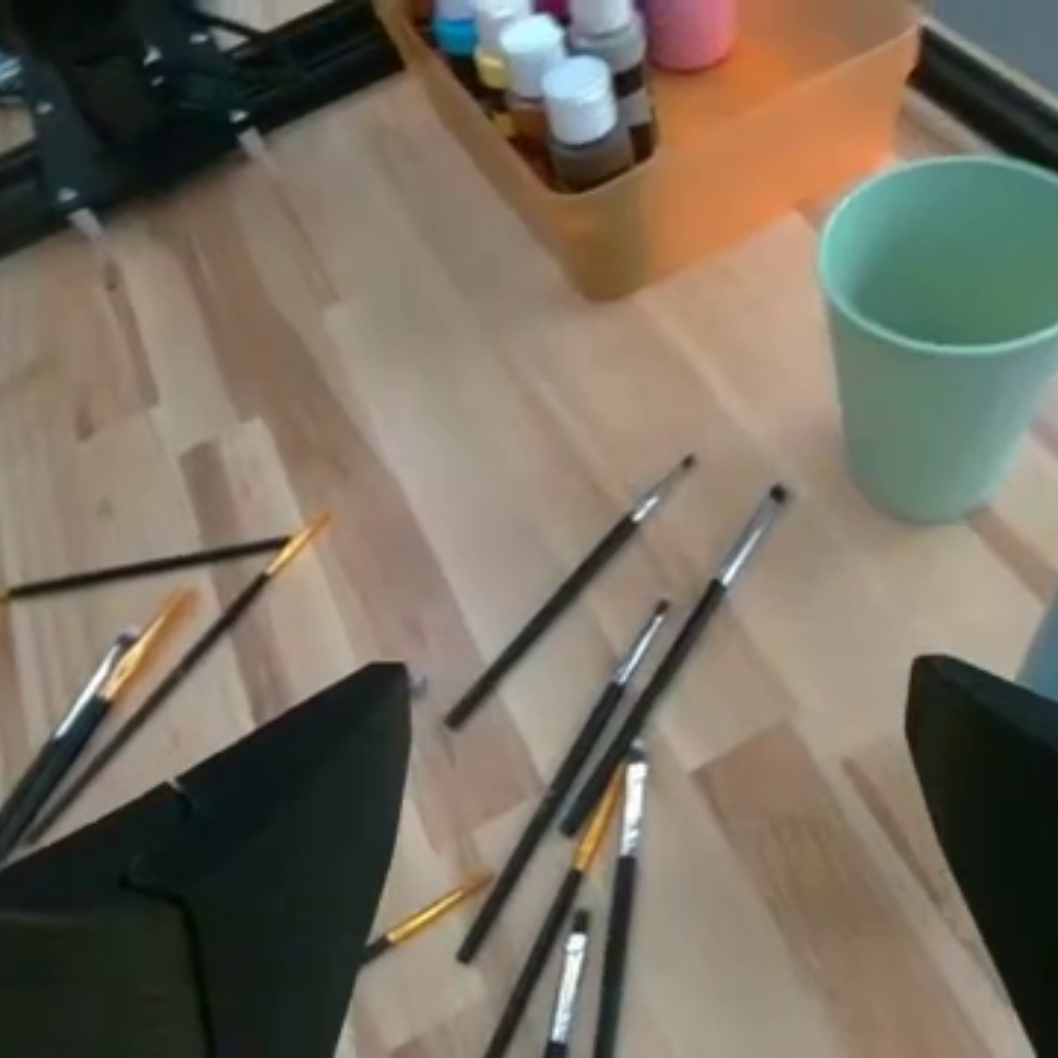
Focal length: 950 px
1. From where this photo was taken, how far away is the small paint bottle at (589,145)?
Somewhere near 0.378 meters.
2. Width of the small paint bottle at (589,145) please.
It's about 0.028 meters across.
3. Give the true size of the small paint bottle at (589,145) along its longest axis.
Somewhere around 0.047 meters.
